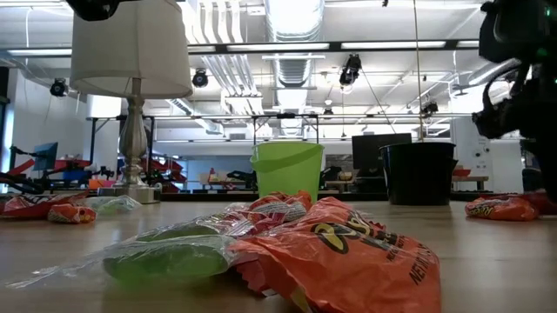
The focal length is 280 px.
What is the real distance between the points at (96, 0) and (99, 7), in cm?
2.8
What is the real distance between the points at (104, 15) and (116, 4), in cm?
3.7
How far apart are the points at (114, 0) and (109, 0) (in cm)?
1.2
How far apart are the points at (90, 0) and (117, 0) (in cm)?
5.6
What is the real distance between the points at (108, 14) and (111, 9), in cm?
0.9
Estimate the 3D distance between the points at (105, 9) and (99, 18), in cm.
2.2
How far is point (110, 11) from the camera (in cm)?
41.8
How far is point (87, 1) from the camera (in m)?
0.378
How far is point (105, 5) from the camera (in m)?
0.415
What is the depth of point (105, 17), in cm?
41.3
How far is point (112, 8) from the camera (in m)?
0.420
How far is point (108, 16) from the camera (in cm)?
41.5
